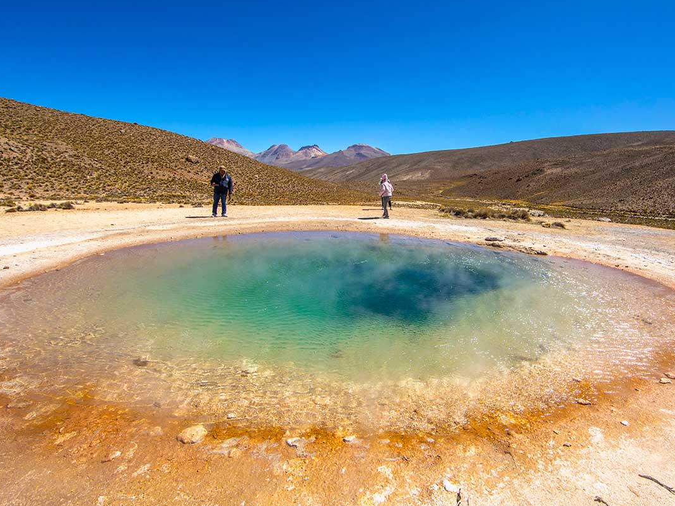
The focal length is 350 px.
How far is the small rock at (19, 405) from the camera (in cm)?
358.8
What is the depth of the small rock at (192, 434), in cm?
325.4
